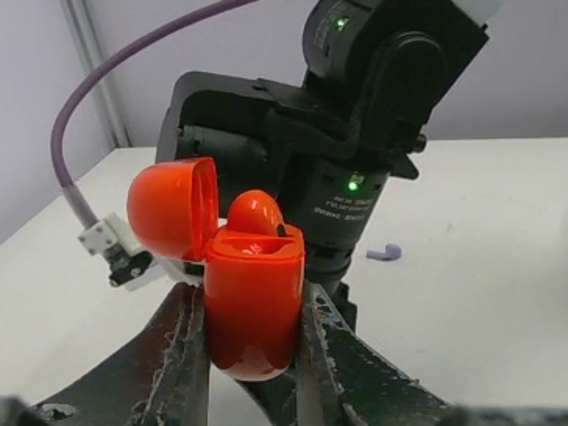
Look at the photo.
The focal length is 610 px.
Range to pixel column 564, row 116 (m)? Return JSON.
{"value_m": 0.762}
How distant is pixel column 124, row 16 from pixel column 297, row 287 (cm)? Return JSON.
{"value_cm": 85.5}
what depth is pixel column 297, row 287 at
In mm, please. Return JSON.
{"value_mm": 123}
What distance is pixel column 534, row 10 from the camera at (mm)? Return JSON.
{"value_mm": 713}
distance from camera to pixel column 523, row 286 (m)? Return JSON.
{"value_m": 0.519}
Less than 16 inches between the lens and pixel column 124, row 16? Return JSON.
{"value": false}
